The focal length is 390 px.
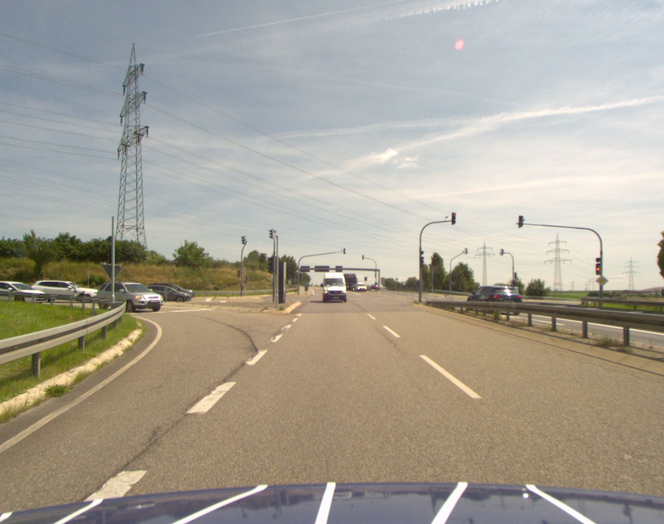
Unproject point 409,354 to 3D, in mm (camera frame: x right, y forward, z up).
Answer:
(1758, 8702, -2124)

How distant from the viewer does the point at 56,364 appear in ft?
22.1

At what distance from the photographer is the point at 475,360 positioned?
807 cm

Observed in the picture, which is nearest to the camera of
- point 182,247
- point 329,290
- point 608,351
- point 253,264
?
point 608,351

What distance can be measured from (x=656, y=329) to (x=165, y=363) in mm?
9733

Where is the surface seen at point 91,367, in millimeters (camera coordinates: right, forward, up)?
(-4668, 7393, -2049)

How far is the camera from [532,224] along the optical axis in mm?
28930

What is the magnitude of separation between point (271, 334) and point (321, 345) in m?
3.02

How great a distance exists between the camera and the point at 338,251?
182ft

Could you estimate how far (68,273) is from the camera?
52.9 m

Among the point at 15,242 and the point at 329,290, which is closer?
the point at 329,290

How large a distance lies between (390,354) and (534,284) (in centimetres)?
8129

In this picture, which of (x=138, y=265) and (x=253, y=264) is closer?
(x=138, y=265)

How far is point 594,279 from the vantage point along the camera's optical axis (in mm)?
28716

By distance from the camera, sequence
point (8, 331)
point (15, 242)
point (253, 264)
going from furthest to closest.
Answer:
point (253, 264)
point (15, 242)
point (8, 331)

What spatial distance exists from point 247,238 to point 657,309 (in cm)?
3416

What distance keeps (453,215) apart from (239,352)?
2222cm

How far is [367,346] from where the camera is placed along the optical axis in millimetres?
9986

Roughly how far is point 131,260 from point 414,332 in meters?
57.1

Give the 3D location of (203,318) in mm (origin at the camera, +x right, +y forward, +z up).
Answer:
(-6325, 18869, -2811)

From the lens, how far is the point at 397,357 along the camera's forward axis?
27.9ft

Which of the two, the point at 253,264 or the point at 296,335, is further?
the point at 253,264

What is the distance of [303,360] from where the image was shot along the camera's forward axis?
855cm
